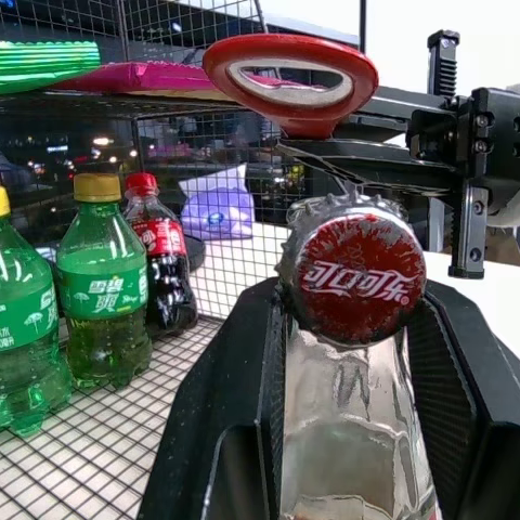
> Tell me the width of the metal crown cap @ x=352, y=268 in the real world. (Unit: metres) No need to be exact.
approx. 0.03 metres
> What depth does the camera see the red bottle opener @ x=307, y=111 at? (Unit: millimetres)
approx. 122 millimetres
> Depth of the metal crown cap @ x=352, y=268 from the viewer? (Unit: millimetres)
approx. 79 millimetres
